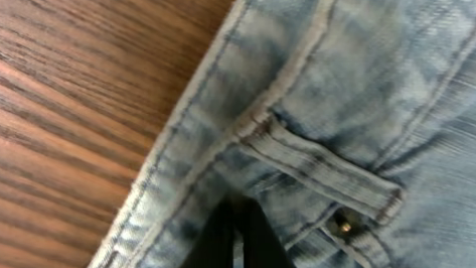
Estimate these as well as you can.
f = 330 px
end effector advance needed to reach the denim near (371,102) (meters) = 0.014
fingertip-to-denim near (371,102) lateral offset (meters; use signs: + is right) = +0.039
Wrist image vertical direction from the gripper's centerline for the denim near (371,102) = up
